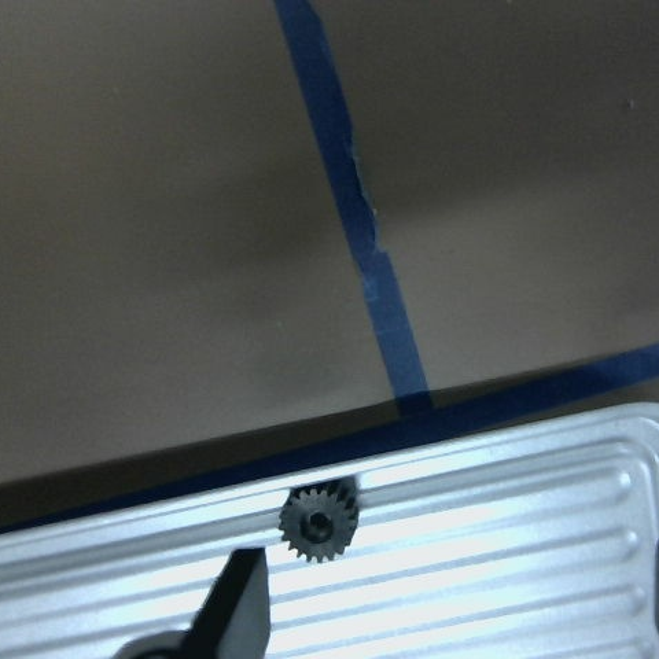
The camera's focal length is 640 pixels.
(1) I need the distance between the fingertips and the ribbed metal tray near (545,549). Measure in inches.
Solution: 1.9in
